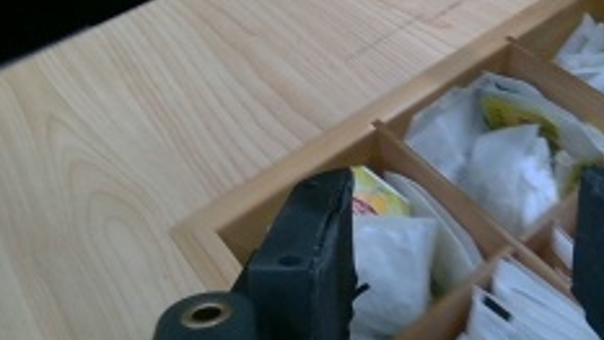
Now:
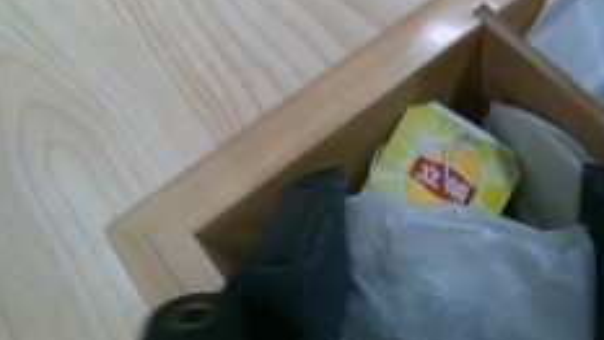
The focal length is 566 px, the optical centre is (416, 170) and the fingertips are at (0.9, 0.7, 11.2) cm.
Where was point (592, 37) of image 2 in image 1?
[449, 139]
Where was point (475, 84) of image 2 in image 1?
[379, 161]
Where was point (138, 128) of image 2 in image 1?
[170, 206]
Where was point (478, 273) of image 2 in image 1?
[366, 251]
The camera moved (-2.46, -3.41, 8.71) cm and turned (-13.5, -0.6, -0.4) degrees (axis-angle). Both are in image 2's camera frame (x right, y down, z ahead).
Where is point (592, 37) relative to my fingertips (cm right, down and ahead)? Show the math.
Same point in image 1: (449, 139)
Lens distortion: small
Without the rotation = (449, 139) rotated by (13.5, 0.6, 0.4) degrees = (457, 1)
Shift in x = 457 − 592 = -135 px
Pixels from centre = 457 − 416 = 41 px
Depth = (focal length × move right − pixels from centre × move ahead) ÷ shift = (566 × (-2.46) − 41 × 8.71) ÷ (-135) = (-1392.36 − 357.11) ÷ (-135) = -1749.47 ÷ (-135) = 13.0 cm
Right of the camera = (x − centre x) × depth ÷ focal length = (592 − 416) × 13.0 ÷ 566 = 4.0 cm
Down from the camera = (y − centre y) × depth ÷ focal length = (37 − 170) × 13.0 ÷ 566 = -3.1 cm
From the fingertips = (right, down, depth) − fingertips = (4.0, -3.1, 13.0) − (0.9, 0.7, 11.2) = (3.1, -3.8, 1.8) cm
Between the fingers? no
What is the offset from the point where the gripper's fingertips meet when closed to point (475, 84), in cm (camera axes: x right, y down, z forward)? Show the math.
Same point in image 1: (379, 161)
Lens distortion: small
Without the rotation = (379, 161) rotated by (13.5, 0.6, 0.4) degrees = (384, 24)
Shift in x = 384 − 475 = -91 px
Pixels from centre = 384 − 416 = -32 px
Depth = (focal length × move right − pixels from centre × move ahead) ÷ shift = (566 × (-2.46) − (-32) × 8.71) ÷ (-91) = (-1392.36 − (-278.72)) ÷ (-91) = -1113.64 ÷ (-91) = 12.2 cm
Right of the camera = (x − centre x) × depth ÷ focal length = (475 − 416) × 12.2 ÷ 566 = 1.3 cm
Down from the camera = (y − centre y) × depth ÷ focal length = (84 − 170) × 12.2 ÷ 566 = -1.9 cm
From the fingertips = (right, down, depth) − fingertips = (1.3, -1.9, 12.2) − (0.9, 0.7, 11.2) = (0.4, -2.6, 1.0) cm
Between the fingers? no
